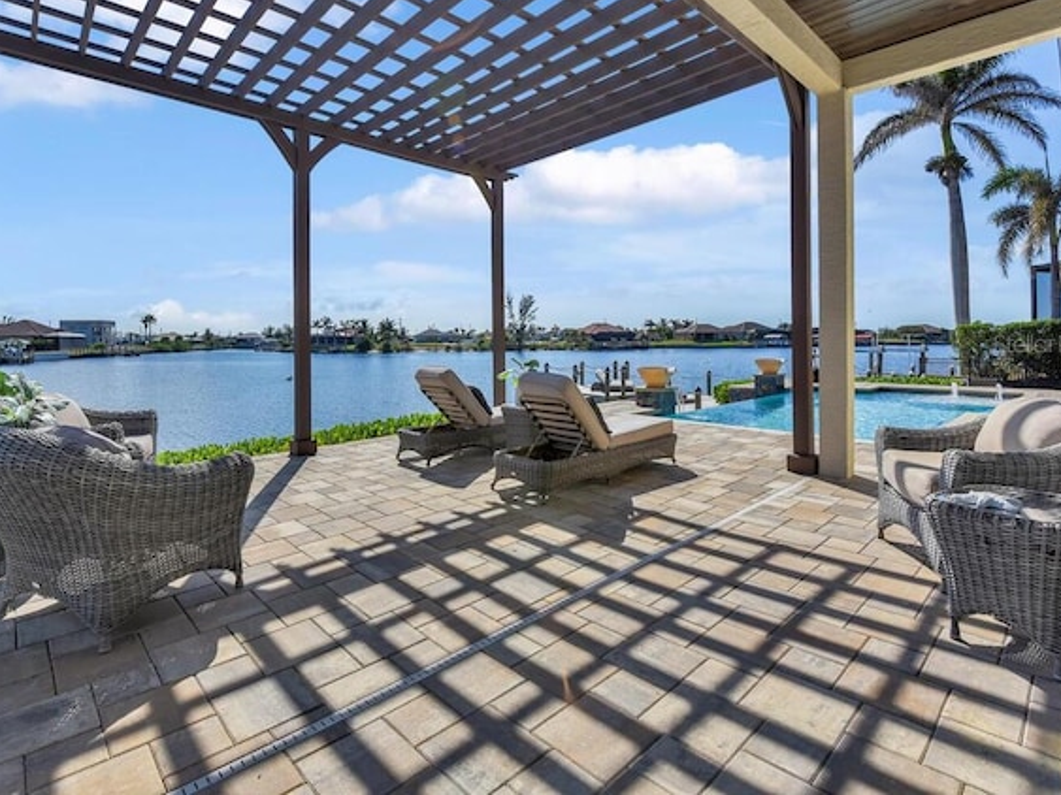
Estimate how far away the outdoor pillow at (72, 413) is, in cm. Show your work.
Opposite edges: (54, 419), (88, 419)
Physical size ≈ 21.1 cm
Apparent size = 88 − 54 = 34 px
Focal length ≈ 580 px
Depth = focal length × physical size / apparent size = 580 × 21.1 / 34 = 359.9 cm
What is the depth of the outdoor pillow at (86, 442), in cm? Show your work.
Opposite edges: (40, 431), (128, 450)
Physical size ≈ 39.5 cm
Apparent size = √((128 − 40)² + (450 − 431)²) = 90 px
Depth = focal length × physical size / apparent size = 580 × 39.5 / 90 = 254.6 cm
